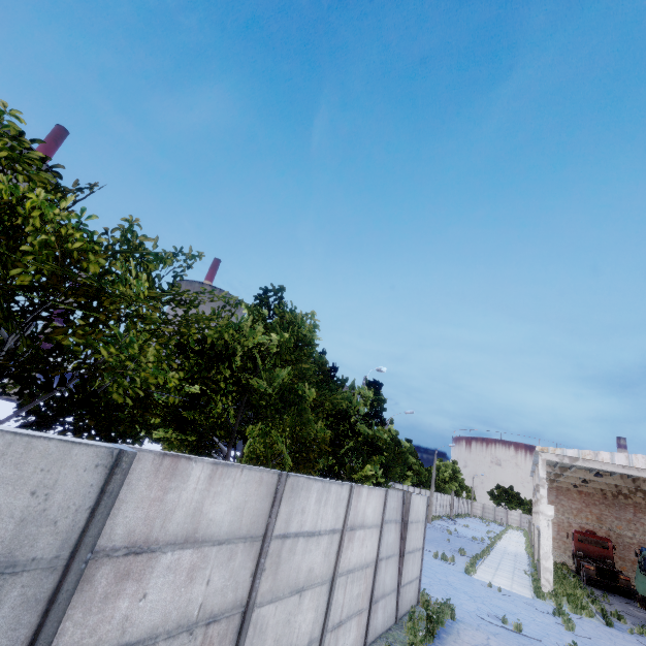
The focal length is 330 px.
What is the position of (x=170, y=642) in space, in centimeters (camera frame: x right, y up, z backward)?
(-173, -364, -376)

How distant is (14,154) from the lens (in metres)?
4.34

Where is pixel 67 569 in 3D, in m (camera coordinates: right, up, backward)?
(-2.15, -2.08, -2.78)

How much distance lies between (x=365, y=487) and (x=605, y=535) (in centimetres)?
4124

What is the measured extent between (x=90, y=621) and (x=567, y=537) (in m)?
44.3

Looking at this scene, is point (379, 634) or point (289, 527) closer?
point (289, 527)

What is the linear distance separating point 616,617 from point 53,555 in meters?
28.4

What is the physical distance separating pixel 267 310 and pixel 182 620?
6.69 metres

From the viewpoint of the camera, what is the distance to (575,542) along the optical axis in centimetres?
3174

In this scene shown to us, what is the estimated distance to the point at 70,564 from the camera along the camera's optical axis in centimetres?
279

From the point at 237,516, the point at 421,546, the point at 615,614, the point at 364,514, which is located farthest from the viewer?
the point at 615,614

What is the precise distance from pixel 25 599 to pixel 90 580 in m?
0.56

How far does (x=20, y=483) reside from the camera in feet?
8.24

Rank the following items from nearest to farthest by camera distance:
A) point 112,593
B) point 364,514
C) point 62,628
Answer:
point 62,628 < point 112,593 < point 364,514

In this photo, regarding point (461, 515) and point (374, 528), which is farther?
point (461, 515)

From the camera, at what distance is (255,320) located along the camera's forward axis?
8751 millimetres

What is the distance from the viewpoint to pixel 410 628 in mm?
9900

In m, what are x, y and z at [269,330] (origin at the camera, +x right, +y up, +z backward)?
(-1.36, -0.22, -8.42)

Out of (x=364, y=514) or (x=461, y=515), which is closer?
(x=364, y=514)

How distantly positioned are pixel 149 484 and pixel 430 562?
2282cm

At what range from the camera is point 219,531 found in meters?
4.36

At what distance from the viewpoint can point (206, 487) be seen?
419 centimetres

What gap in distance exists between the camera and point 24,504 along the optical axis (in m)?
2.54
